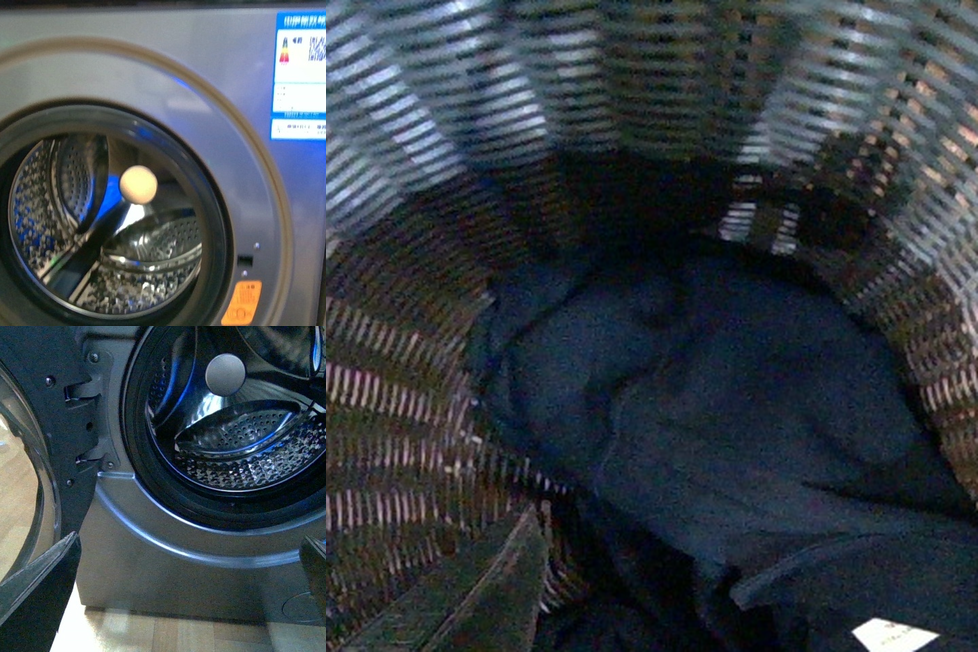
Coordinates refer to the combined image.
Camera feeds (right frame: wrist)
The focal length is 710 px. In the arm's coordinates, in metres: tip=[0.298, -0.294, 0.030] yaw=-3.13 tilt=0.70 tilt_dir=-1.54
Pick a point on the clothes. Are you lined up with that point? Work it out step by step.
Clothes: pixel (724, 437)
Spot straight below the gripper: (783, 494)
Gap right in the picture ≈ -0.027 m
Gap up in the picture ≈ 0.025 m
Picture right, in the arm's axes = (cos(yaw), sin(yaw)) = (cos(-3.13), sin(-3.13)) = (-1.000, -0.012)
Picture up, in the arm's axes = (-sin(yaw), cos(yaw)) = (0.012, -1.000)
Move = gap right * picture right + gap up * picture up = -0.027 * (-1.000, -0.012) + 0.025 * (0.012, -1.000) = (0.027, -0.025) m
Target = tip + move = (0.298, -0.294) + (0.027, -0.025) = (0.325, -0.319) m
Length of the move = sqrt(0.027^2 + (-0.025)^2) = 0.037 m
Lined up (within 0.02 m)? 0.037 >= 0.02, so no
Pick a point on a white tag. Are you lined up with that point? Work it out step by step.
White tag: pixel (894, 640)
Spot straight below the gripper: (783, 494)
Gap right in the picture ≈ 0.057 m
Gap up in the picture ≈ -0.072 m
Picture right, in the arm's axes = (cos(yaw), sin(yaw)) = (cos(-3.13), sin(-3.13)) = (-1.000, -0.012)
Picture up, in the arm's axes = (-sin(yaw), cos(yaw)) = (0.012, -1.000)
Move = gap right * picture right + gap up * picture up = 0.057 * (-1.000, -0.012) + (-0.072) * (0.012, -1.000) = (-0.058, 0.071) m
Target = tip + move = (0.298, -0.294) + (-0.058, 0.071) = (0.240, -0.223) m
Length of the move = sqrt((-0.058)^2 + 0.071^2) = 0.092 m
Lined up (within 0.02 m)? 0.092 >= 0.02, so no
